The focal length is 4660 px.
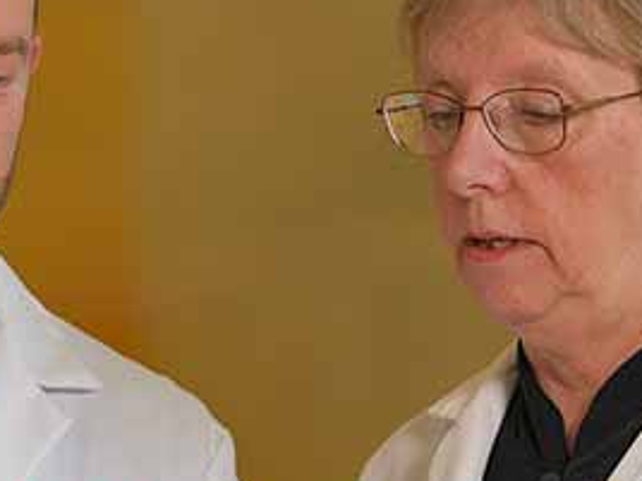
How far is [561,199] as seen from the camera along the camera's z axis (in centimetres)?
422

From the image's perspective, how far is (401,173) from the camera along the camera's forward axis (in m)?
10.5

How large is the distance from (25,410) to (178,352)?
5112mm

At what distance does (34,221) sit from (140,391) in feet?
13.3

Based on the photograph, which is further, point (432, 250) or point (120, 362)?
point (432, 250)

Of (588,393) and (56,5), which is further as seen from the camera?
(56,5)

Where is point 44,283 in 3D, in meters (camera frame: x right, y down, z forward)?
(-0.52, 0.08, 8.72)

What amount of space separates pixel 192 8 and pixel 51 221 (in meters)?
0.80

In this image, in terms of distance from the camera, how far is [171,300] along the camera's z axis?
31.0 feet

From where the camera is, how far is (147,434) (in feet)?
15.0

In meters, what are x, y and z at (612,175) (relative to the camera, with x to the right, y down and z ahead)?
(0.26, -0.06, 4.22)

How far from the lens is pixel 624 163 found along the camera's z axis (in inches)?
166

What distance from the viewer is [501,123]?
13.9ft

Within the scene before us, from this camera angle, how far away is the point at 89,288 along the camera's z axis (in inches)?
356

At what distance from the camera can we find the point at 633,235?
4.25m

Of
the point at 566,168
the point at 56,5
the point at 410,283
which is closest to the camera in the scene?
the point at 566,168

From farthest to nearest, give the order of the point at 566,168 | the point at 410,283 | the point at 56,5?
the point at 410,283 > the point at 56,5 > the point at 566,168

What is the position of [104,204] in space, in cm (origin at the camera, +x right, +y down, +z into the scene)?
(-42, -7, 897)

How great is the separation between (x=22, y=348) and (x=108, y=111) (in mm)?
4529

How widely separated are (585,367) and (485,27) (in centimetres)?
34

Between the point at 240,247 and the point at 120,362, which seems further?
the point at 240,247

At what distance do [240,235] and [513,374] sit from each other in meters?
5.20

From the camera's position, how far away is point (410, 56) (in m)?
4.48
